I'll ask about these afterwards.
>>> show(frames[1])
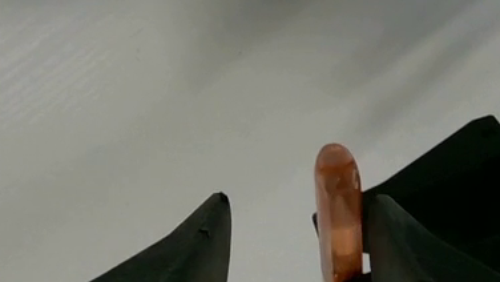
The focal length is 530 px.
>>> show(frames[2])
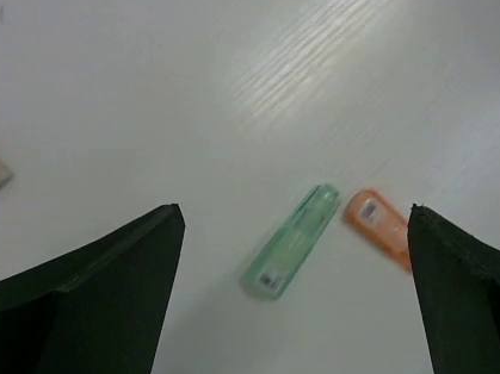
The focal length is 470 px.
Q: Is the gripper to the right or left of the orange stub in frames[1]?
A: Left.
